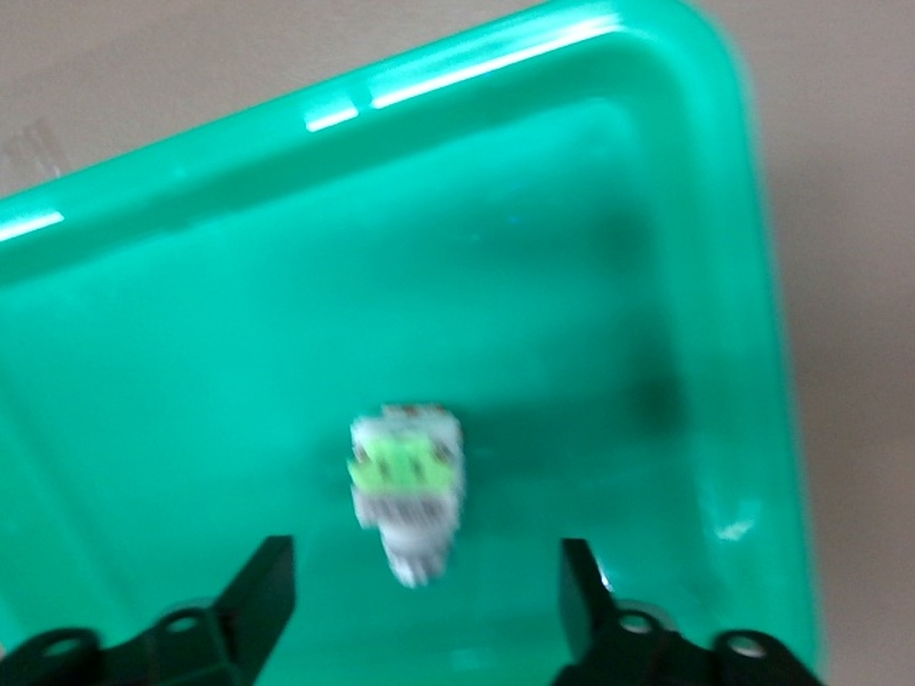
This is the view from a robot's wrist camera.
Question: Please report the up or down distance, in the wrist camera image, between the gripper's pointing line and the green tray seen at (170, 327). No need to be exact.
Answer: up 7 cm

Question: What's the approach distance from the fingertips to the green tray seen at (170, 327)? No need to be exact.
Answer: 5 cm

Question: Align with the green tray seen at (170, 327): left or right?
Answer: left

